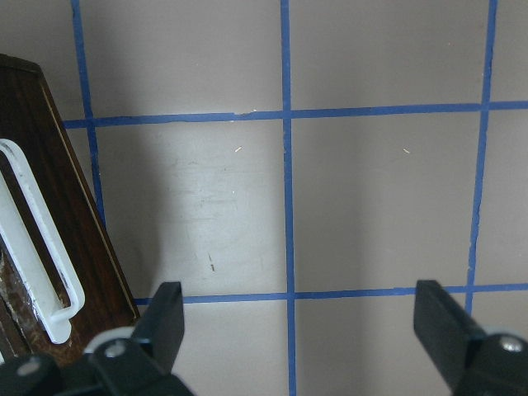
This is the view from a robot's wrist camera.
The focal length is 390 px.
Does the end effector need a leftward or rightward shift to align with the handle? left
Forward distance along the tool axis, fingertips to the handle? 6 in
